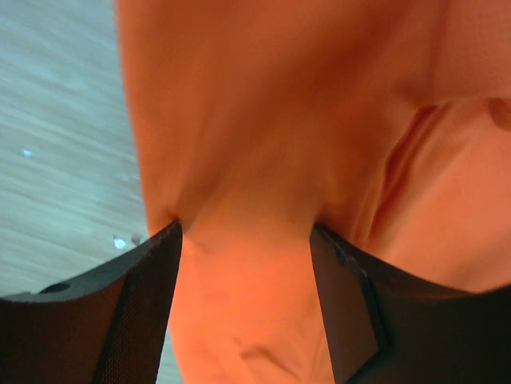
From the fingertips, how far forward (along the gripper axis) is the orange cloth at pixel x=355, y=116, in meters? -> 0.015
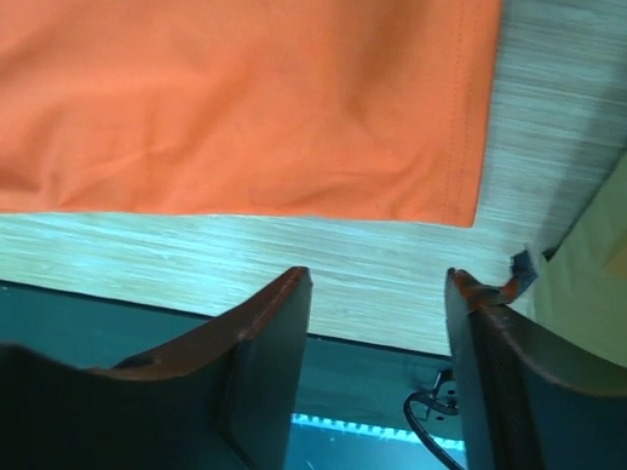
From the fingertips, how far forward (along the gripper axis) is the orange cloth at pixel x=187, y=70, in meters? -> 0.114
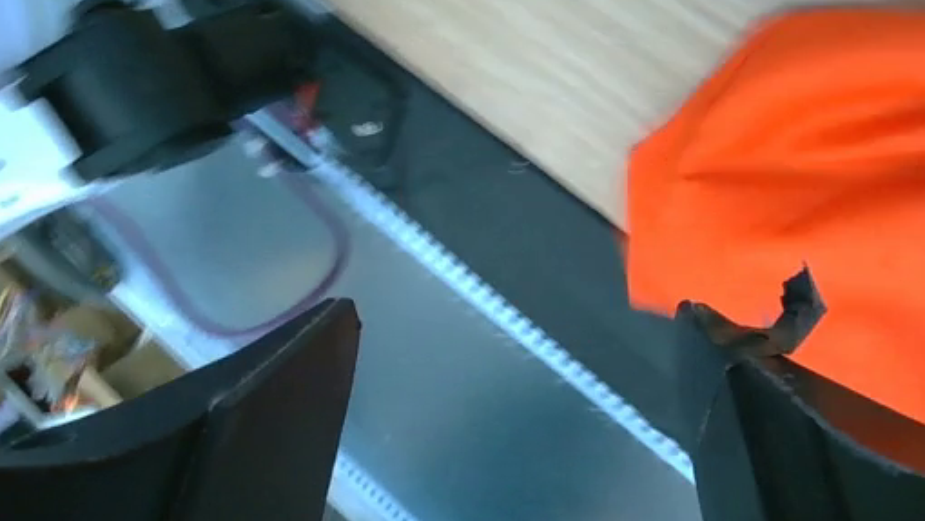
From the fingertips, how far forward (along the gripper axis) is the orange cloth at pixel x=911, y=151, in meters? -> 0.120
